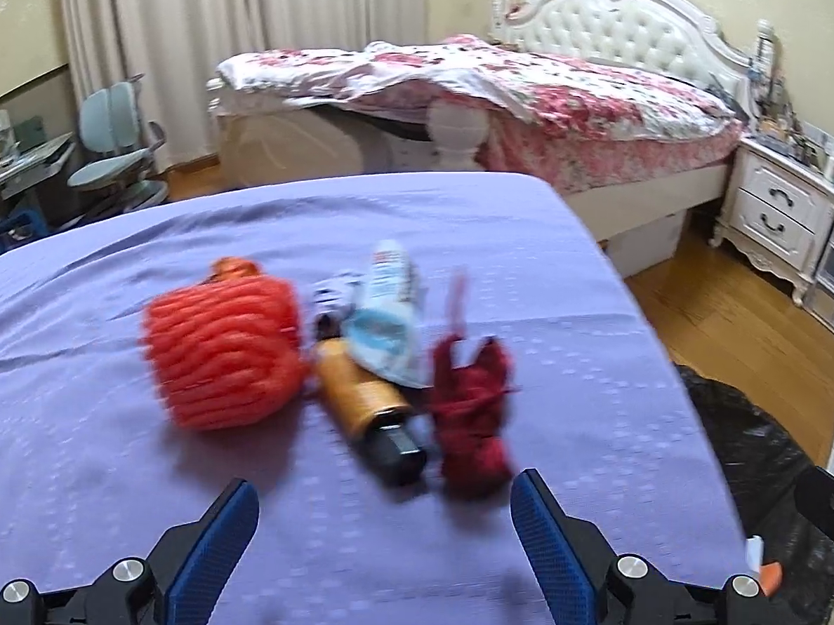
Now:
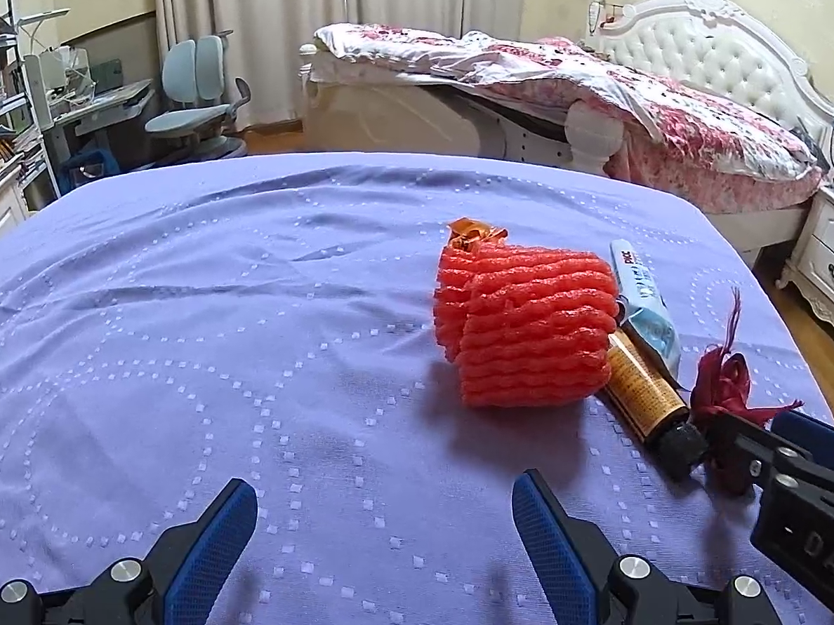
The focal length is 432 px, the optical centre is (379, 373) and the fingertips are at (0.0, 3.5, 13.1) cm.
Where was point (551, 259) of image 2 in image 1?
[215, 292]
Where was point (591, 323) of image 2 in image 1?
[234, 346]
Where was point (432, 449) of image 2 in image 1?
[160, 472]
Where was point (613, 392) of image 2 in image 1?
[328, 400]
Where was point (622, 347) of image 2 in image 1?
[337, 354]
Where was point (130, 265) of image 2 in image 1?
[6, 339]
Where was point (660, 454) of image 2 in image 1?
[370, 458]
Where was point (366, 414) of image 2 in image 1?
[124, 446]
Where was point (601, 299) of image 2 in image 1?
[246, 321]
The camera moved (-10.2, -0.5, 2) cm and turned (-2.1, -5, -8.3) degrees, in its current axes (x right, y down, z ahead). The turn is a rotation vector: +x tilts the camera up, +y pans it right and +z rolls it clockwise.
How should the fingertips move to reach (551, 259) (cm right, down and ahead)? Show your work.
In image 1: (215, 292)
Lens distortion: too large to triangulate
Depth: about 13.7 cm
Right of the camera: about 5.9 cm
Down from the camera: about -3.9 cm
From the fingertips = (right, down, depth) - fingertips = (5.9, -3.9, 13.7) - (0.0, 3.5, 13.1) = (5.9, -7.4, 0.6) cm
Is that point where the fingertips would close? no
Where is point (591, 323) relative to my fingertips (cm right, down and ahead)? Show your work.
In image 1: (234, 346)
Lens distortion: too large to triangulate
Depth: about 12.6 cm
Right of the camera: about 6.8 cm
Down from the camera: about -1.6 cm
From the fingertips = (right, down, depth) - fingertips = (6.8, -1.6, 12.6) - (0.0, 3.5, 13.1) = (6.8, -5.1, -0.5) cm
Is that point where the fingertips would close? no
